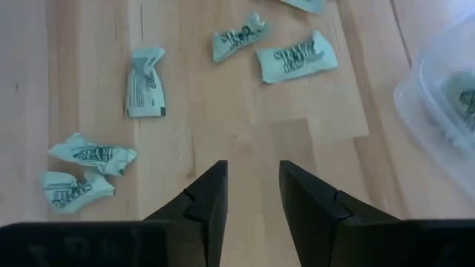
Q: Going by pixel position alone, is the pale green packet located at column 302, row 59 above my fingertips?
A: Yes.
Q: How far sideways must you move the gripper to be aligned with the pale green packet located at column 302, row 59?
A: Right by 1.6 inches.
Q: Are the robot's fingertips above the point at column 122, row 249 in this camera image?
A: Yes.
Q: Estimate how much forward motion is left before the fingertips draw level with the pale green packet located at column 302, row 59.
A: 3.9 inches.
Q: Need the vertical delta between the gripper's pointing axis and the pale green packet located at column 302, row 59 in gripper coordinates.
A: Up by 1.7 inches.
